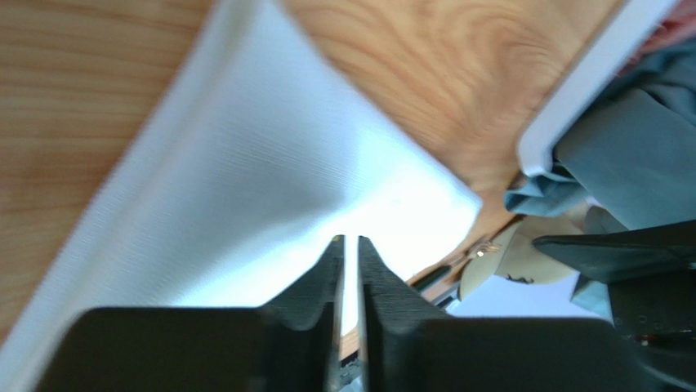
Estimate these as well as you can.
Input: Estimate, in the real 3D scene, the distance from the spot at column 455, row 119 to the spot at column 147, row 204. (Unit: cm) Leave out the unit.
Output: 14.3
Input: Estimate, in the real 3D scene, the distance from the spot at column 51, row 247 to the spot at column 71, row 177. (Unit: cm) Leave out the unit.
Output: 2.1
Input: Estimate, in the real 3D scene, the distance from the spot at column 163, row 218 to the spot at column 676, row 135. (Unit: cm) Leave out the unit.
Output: 30.7
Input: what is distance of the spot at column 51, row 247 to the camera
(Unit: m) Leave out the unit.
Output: 0.082
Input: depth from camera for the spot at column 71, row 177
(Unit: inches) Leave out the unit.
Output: 2.9
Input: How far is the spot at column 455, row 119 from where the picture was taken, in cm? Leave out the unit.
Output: 17.8
